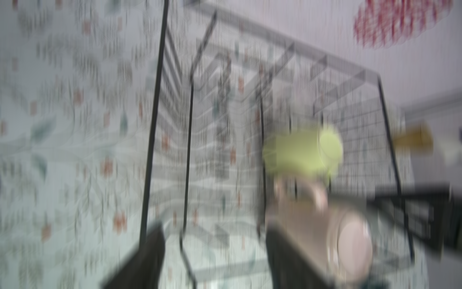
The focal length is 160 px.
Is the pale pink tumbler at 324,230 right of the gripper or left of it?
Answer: right
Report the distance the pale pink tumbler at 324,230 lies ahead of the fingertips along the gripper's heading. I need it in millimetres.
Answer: 66
